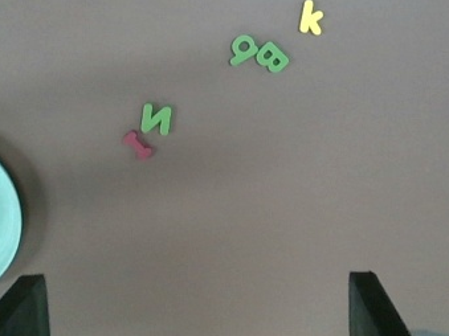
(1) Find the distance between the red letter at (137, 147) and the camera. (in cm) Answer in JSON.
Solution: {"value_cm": 55.2}
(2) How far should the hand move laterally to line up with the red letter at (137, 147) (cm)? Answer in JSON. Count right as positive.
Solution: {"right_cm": -8.9}
